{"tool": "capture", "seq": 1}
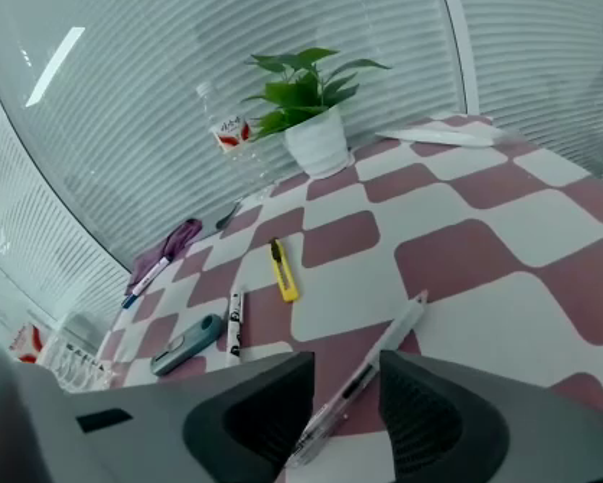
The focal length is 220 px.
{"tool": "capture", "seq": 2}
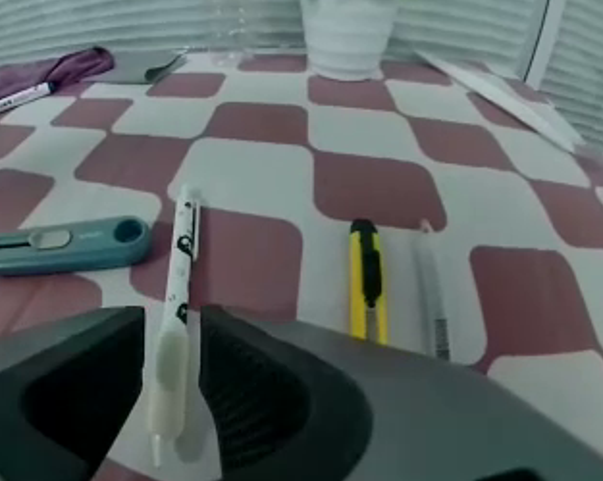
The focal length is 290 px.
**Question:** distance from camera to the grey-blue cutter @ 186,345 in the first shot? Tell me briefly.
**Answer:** Close to 0.200 m.

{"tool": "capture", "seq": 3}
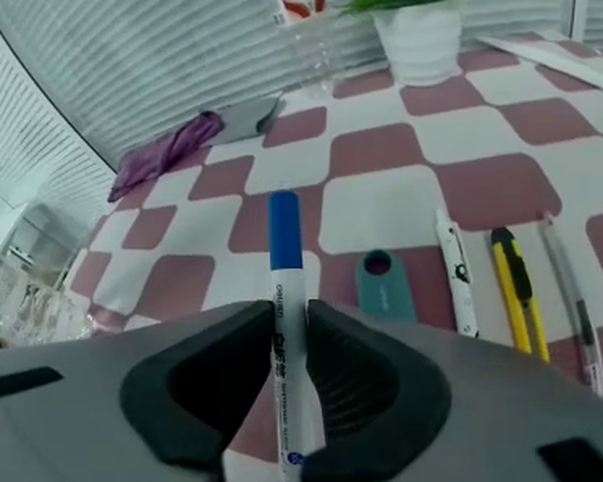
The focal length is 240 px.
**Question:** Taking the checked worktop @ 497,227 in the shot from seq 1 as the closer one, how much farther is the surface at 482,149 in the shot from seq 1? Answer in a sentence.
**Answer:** The gap is 0.079 m.

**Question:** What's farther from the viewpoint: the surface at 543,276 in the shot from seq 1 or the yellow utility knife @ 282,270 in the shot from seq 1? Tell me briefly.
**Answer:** the yellow utility knife @ 282,270 in the shot from seq 1

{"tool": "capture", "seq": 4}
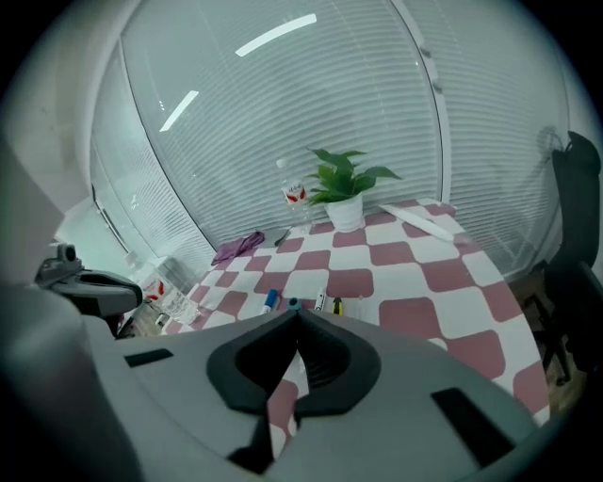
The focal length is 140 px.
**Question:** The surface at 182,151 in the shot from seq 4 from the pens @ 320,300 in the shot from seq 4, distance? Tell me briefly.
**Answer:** Approximately 0.784 m.

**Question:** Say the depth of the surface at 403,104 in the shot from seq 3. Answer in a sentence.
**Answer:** The camera is 0.229 m from the surface at 403,104 in the shot from seq 3.

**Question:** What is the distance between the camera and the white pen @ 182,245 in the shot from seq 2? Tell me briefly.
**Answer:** About 0.140 m from the camera.

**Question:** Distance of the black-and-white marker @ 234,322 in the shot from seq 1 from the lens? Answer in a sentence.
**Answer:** It's about 0.197 m away.

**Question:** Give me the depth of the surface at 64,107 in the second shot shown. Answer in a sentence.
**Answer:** It's roughly 0.225 m from the lens.

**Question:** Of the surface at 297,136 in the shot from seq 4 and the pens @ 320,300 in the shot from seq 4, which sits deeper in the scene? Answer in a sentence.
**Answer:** The surface at 297,136 in the shot from seq 4 is further.

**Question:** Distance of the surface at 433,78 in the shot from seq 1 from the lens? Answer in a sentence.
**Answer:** Its depth is about 0.340 m.

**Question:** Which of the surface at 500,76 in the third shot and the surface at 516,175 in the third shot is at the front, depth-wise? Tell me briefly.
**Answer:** Looks like the surface at 516,175 in the third shot.

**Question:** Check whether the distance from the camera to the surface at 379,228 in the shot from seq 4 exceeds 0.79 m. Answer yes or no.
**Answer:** No

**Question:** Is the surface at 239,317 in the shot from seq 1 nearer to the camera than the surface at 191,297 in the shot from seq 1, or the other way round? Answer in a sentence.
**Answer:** The surface at 239,317 in the shot from seq 1 is nearer.

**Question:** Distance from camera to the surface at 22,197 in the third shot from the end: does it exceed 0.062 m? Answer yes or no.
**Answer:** Yes

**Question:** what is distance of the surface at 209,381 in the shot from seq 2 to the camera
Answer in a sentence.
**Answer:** The surface at 209,381 in the shot from seq 2 sits about 0.110 m away.

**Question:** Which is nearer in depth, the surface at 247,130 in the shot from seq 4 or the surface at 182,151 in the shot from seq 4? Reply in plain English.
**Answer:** The surface at 247,130 in the shot from seq 4, I think.

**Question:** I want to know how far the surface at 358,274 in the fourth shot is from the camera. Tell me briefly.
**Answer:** About 0.256 m.

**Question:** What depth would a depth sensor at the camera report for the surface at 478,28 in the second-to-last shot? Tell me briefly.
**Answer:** Depth: 0.246 m.

